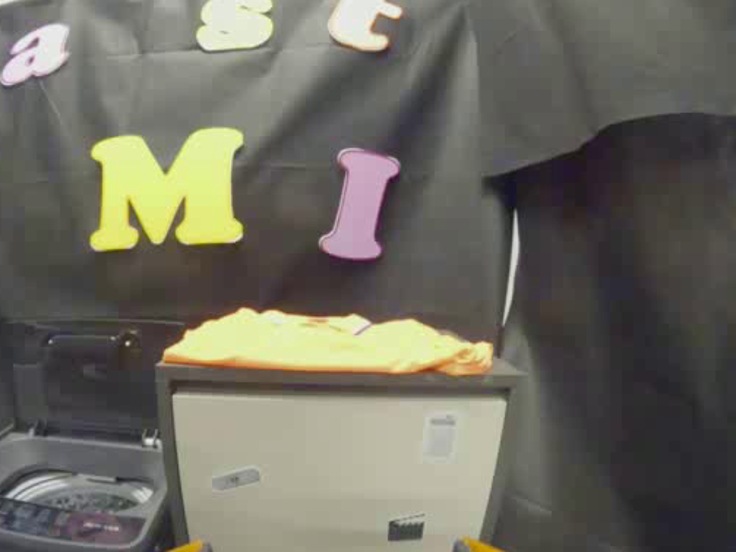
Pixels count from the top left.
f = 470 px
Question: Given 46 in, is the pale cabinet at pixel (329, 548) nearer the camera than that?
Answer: yes

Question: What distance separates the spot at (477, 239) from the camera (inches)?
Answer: 44

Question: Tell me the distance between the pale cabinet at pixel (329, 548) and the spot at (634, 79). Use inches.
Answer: 37

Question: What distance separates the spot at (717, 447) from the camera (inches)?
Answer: 22

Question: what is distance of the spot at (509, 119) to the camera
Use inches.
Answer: 40

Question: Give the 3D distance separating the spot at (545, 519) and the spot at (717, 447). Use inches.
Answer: 21

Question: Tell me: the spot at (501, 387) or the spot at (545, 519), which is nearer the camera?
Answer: spot at (501, 387)

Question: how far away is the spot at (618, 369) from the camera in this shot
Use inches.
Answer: 31

